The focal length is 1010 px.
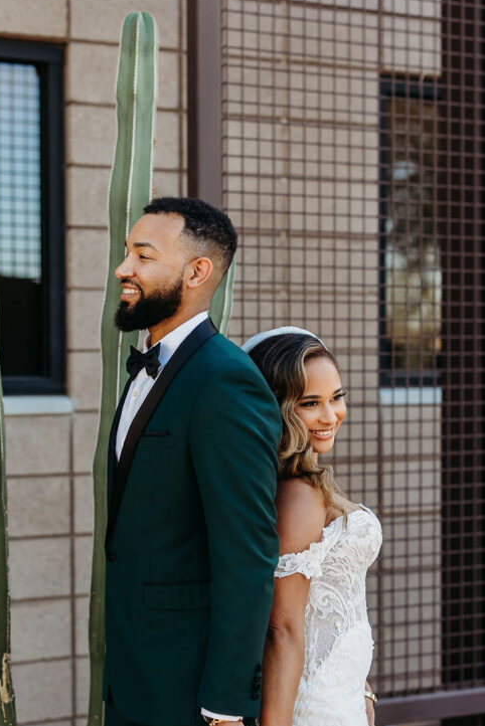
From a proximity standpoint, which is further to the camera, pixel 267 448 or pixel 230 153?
pixel 230 153

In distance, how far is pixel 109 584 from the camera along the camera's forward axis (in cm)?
189

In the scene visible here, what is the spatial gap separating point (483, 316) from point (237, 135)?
4.59ft

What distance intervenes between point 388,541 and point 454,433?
749mm

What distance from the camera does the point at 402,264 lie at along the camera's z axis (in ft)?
15.8

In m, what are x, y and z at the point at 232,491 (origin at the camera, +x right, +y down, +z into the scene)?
(-0.02, 0.21, 1.67)

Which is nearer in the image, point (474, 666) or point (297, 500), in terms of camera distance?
point (297, 500)

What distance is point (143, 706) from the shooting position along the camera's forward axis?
1.76 m

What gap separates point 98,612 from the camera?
7.50ft

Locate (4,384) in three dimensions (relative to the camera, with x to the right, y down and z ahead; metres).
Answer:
(-0.95, 0.09, 4.00)

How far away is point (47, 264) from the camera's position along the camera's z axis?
4112 millimetres

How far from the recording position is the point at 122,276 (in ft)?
6.09

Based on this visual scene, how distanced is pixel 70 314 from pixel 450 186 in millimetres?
1574

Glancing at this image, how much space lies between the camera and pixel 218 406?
1.72 m

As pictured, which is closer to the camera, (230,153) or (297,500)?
(297,500)

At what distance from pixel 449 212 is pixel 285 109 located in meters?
1.11

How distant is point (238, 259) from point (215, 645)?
101 inches

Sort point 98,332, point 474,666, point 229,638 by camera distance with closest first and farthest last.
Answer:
point 229,638 → point 474,666 → point 98,332

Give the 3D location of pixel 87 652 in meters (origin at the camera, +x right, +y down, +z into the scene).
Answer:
(-0.63, 1.17, 4.01)

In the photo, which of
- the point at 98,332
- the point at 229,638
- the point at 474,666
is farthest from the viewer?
the point at 98,332

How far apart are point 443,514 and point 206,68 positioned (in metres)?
1.78

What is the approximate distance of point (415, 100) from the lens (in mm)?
4338

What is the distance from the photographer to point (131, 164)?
93.1 inches
